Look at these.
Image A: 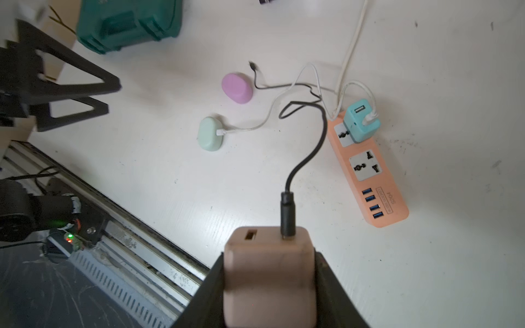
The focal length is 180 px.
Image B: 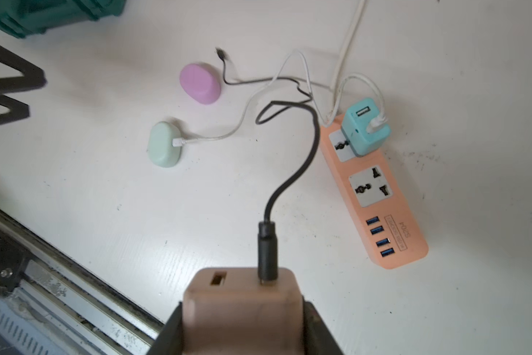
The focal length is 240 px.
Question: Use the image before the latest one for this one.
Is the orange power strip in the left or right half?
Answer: right

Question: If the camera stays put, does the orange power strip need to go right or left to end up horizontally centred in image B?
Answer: left

